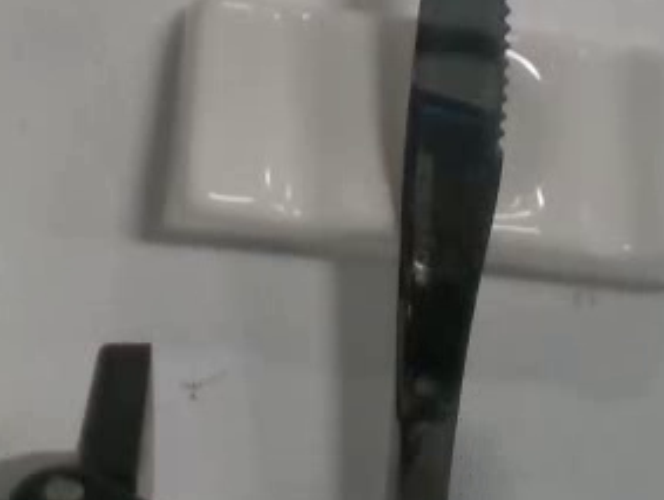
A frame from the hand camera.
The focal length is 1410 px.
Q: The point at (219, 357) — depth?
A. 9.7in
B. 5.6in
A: A
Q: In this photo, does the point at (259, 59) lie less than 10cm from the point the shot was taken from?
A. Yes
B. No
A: B
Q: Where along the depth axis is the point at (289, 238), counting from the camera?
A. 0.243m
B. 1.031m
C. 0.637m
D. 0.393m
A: A
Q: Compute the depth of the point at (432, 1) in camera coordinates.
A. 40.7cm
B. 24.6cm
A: B
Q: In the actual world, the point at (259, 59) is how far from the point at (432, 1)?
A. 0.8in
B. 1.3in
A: B
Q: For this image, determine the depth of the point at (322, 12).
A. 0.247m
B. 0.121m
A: A
